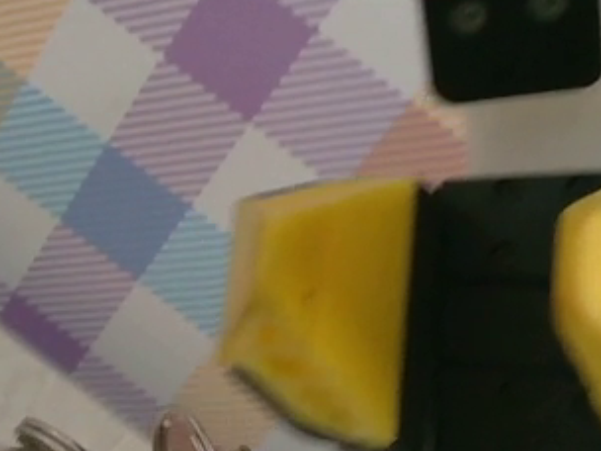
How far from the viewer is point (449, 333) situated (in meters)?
0.181

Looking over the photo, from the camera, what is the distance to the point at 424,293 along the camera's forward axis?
0.174 metres

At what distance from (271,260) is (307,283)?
12 millimetres

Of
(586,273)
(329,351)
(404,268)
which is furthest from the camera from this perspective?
(404,268)

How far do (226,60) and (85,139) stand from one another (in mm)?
140

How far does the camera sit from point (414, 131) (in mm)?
600

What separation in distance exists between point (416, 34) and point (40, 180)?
0.336m

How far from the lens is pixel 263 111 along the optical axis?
61.4 cm

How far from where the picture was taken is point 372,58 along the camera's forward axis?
1.931 ft

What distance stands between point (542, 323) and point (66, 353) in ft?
1.996

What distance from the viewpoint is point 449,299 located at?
18.3cm

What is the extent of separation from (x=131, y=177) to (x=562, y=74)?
0.510 m

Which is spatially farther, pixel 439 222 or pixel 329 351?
pixel 439 222

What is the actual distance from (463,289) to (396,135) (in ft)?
1.415

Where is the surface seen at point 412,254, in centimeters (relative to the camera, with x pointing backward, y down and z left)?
(-16.9, 0.6, -2.3)

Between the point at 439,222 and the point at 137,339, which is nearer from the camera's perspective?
the point at 439,222

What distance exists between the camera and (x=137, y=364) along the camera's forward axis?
0.698 m

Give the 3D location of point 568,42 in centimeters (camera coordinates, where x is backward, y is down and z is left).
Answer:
(-17.8, -4.0, -5.8)

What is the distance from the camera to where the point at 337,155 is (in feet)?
2.017

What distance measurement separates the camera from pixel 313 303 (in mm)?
130

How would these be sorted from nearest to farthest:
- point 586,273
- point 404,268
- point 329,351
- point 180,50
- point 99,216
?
point 586,273 → point 329,351 → point 404,268 → point 180,50 → point 99,216

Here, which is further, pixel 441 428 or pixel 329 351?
pixel 441 428

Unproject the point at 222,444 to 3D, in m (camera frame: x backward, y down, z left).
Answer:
(-0.707, 0.201, 0.072)
